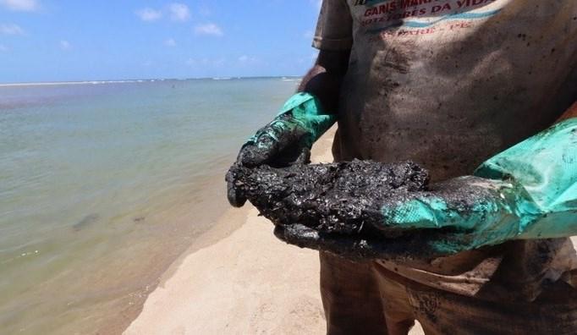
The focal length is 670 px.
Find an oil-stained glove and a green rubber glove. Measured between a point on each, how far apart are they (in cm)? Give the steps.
Oil-stained glove: pixel (283, 140), depth ≈ 101.8 cm
Green rubber glove: pixel (500, 196), depth ≈ 74.7 cm
Offset in the image plane ≈ 25.5 cm
Depth offset = 101.8 - 74.7 = 27.1 cm
Straight-line distance = sqrt(offset in the image plane^2 + depth offset^2) = sqrt(25.5^2 + 27.1^2) = 37.2 cm
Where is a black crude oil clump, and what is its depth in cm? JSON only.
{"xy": [327, 194], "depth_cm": 83.5}
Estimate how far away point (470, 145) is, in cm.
93.1
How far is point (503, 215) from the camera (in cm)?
74.6
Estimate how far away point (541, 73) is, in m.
0.883
